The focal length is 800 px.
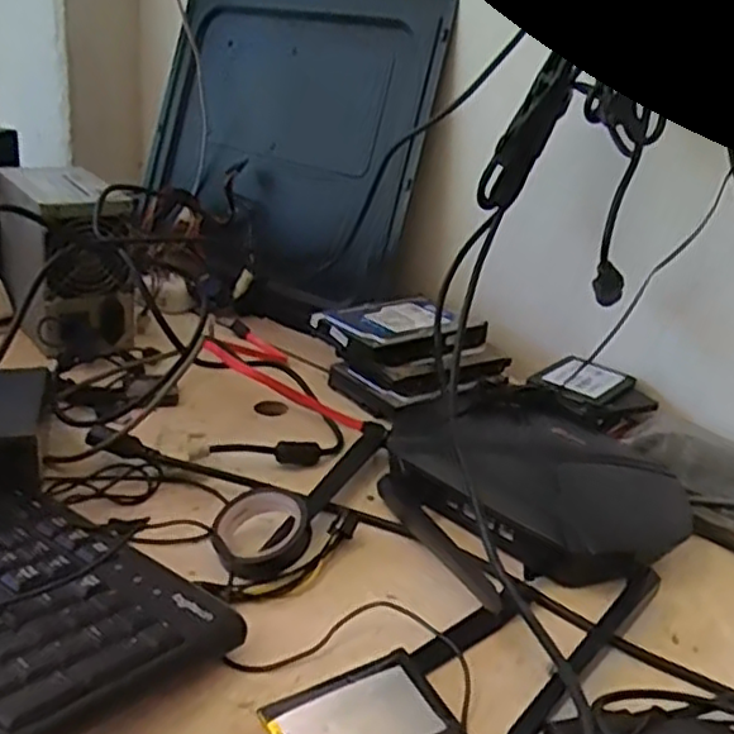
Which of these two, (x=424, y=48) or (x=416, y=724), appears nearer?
(x=416, y=724)

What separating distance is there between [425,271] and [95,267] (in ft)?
0.990

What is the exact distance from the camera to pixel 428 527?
52.4 centimetres

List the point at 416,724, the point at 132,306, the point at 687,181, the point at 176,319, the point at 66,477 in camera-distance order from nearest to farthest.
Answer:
the point at 416,724 → the point at 66,477 → the point at 687,181 → the point at 132,306 → the point at 176,319

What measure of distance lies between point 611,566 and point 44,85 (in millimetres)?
901

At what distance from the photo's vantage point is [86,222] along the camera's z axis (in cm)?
68.1

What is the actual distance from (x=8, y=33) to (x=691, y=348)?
844mm

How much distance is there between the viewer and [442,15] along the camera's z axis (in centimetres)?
70.6

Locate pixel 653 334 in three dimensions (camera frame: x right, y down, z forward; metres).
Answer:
(0.245, -0.028, 0.673)

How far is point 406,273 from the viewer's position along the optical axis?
2.567 ft

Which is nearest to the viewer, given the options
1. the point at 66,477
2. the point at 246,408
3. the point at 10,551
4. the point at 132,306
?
the point at 10,551

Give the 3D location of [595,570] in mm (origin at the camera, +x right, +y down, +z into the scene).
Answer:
(142, 126, 489)

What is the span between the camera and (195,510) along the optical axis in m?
0.543

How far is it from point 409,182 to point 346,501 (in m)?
0.333

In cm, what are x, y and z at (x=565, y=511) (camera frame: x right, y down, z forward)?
(13.1, 9.6, 52.1)

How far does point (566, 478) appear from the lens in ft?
1.830

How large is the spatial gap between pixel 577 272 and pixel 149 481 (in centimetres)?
39.8

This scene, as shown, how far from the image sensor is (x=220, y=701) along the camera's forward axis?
0.398 metres

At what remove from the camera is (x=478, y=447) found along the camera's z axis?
58.4 cm

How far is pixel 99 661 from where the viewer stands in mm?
362

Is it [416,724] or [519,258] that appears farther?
[519,258]

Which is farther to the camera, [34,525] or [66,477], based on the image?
[66,477]

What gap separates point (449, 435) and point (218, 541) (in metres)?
0.192
